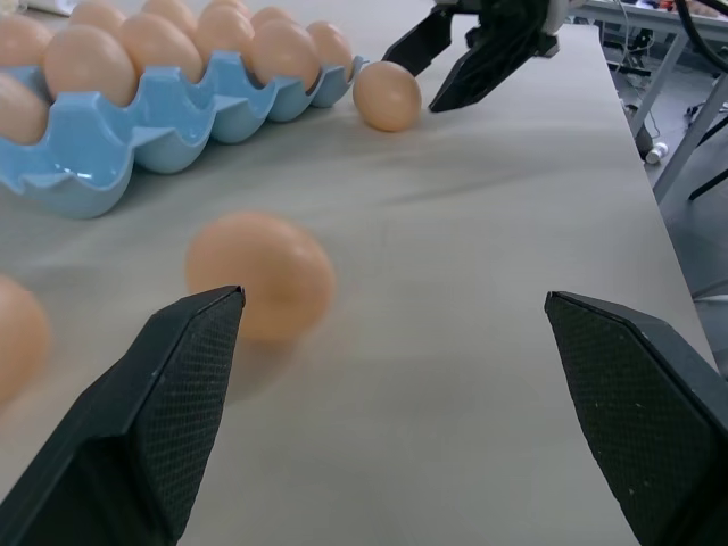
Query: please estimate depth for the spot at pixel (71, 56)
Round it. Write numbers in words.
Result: eight inches
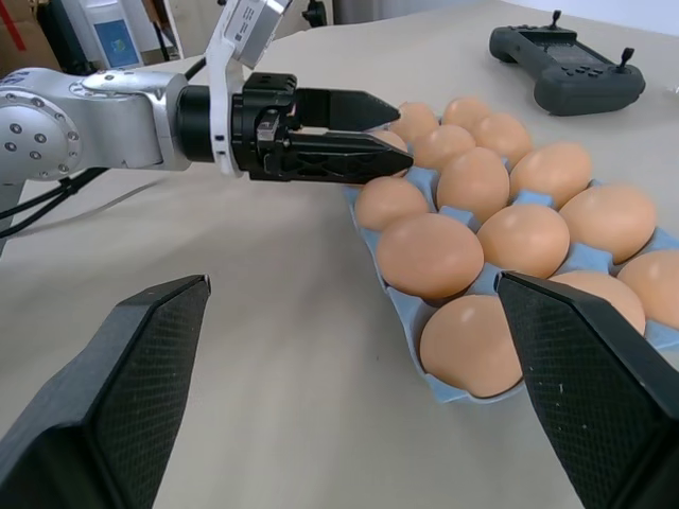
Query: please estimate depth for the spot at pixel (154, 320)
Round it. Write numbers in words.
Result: three inches
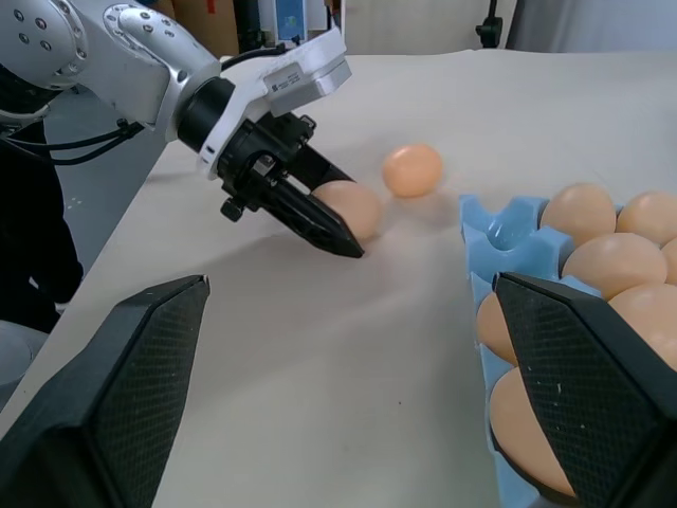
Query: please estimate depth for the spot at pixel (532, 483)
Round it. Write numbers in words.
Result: five inches
